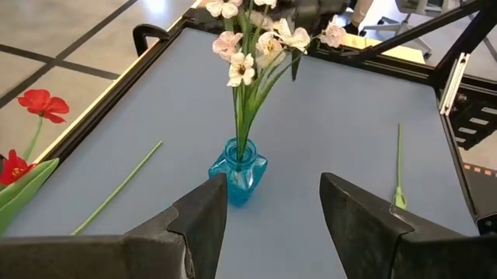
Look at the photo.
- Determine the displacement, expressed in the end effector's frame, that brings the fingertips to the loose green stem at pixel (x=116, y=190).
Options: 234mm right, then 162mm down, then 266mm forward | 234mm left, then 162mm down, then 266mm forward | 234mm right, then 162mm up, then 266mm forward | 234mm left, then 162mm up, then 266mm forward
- 234mm left, then 162mm down, then 266mm forward
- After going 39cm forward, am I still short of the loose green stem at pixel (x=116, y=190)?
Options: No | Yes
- No
